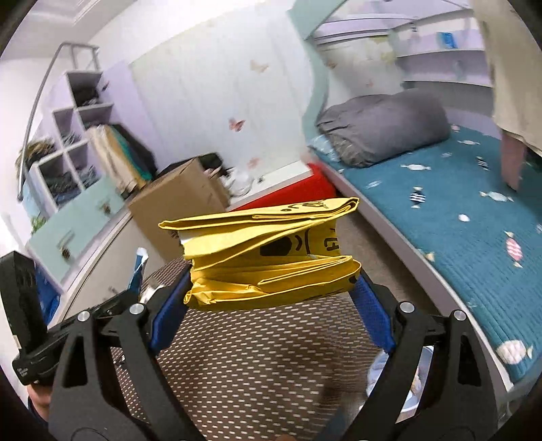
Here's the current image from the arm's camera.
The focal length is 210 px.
Q: Quick one: depth of the crumpled yellow package near 271,251 (cm)? Reply in plain English. Write 'not visible' for anything that's not in the picture.
A: Estimated at 10.1 centimetres.
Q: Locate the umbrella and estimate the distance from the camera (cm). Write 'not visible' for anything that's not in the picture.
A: not visible
Q: From this vantage point, how far off is point 308,38 (cm)? Reply in plain English.
A: Depth: 120.1 centimetres.
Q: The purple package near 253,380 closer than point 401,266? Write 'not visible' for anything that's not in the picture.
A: not visible
